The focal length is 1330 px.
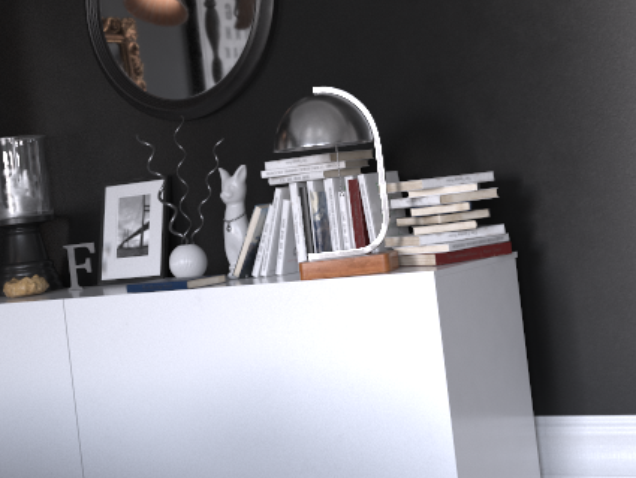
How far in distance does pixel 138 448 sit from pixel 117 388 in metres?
0.21

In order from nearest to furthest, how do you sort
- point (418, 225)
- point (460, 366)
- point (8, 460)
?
point (460, 366), point (418, 225), point (8, 460)

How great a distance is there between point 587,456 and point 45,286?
84.6 inches

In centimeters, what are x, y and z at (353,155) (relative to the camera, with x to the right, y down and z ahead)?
(12, -28, 445)

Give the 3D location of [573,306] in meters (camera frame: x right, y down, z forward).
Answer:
(0.84, 0.22, 4.31)

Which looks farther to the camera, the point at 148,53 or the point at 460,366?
the point at 148,53

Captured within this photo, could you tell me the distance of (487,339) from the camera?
13.4 feet

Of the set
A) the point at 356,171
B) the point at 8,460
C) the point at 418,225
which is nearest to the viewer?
the point at 418,225

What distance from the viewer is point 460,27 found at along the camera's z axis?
14.6ft

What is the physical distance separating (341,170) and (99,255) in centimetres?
131

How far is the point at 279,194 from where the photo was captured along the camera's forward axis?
448 cm

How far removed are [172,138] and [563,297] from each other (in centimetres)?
171

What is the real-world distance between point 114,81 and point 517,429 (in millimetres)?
2139

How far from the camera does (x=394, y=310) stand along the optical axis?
3.92 meters

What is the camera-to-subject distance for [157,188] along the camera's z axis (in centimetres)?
519

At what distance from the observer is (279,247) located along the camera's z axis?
14.8 feet

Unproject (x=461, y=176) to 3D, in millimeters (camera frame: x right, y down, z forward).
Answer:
(454, -199, 4166)

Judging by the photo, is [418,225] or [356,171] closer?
[418,225]

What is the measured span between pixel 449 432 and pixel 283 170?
1106 mm

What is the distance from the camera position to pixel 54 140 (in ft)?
18.1

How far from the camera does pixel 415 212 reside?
4.13 meters

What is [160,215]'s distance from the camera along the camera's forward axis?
516 centimetres

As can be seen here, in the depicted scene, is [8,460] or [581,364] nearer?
[581,364]
